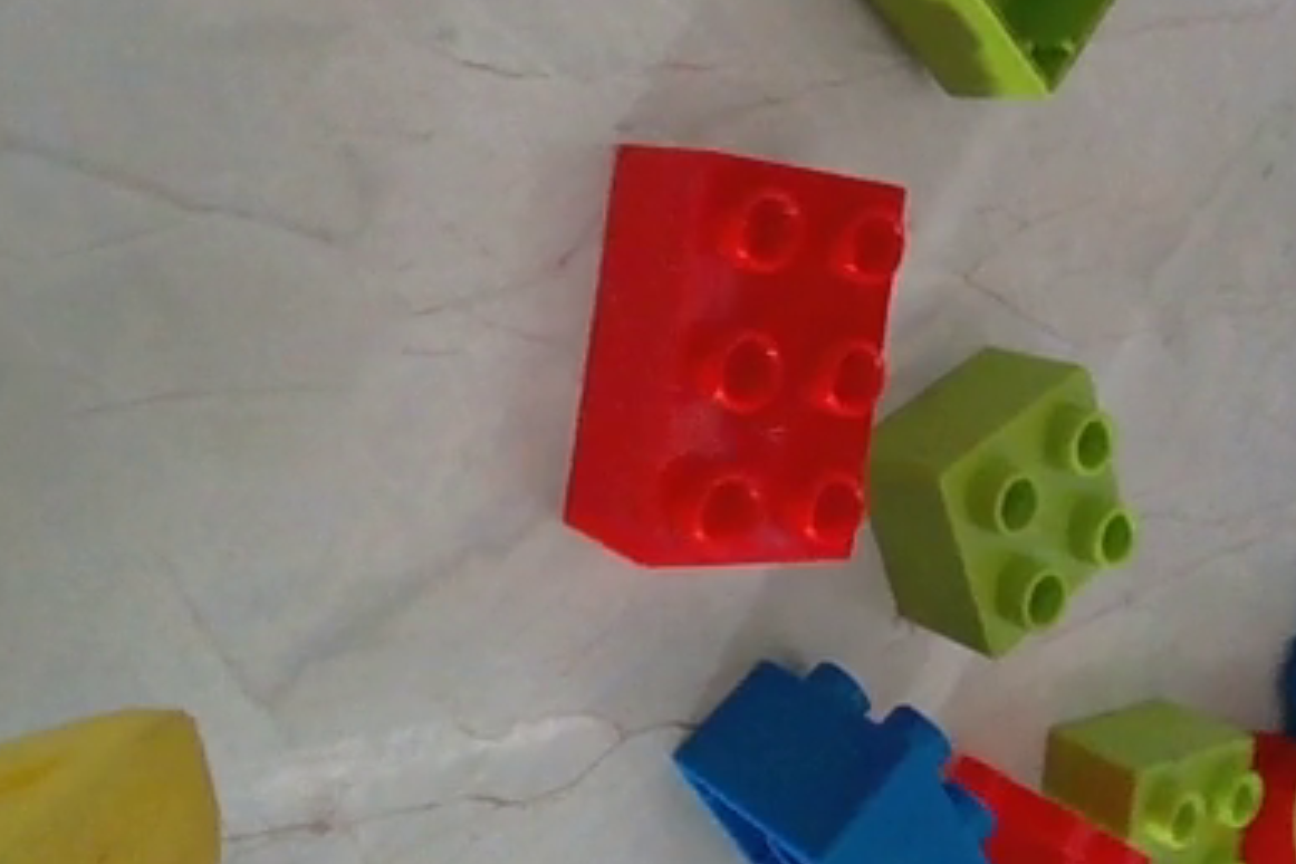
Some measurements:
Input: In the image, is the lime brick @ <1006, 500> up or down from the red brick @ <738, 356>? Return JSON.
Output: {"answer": "down"}
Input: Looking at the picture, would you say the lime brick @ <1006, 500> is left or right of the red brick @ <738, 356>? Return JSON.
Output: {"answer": "right"}
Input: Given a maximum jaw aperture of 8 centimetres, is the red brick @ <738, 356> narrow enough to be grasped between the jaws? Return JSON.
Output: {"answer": true}
